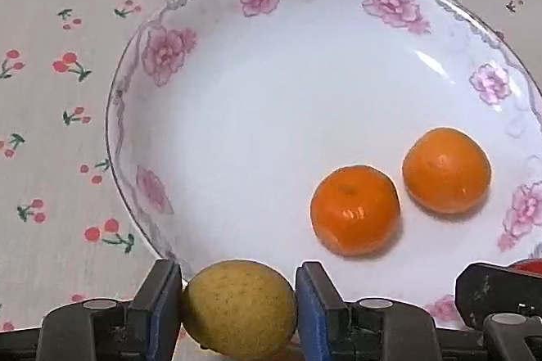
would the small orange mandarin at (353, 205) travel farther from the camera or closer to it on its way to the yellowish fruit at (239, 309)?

closer

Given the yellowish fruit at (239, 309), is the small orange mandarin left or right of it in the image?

right

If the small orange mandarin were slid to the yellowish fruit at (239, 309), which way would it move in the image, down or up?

down

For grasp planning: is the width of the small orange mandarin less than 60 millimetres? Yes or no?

yes

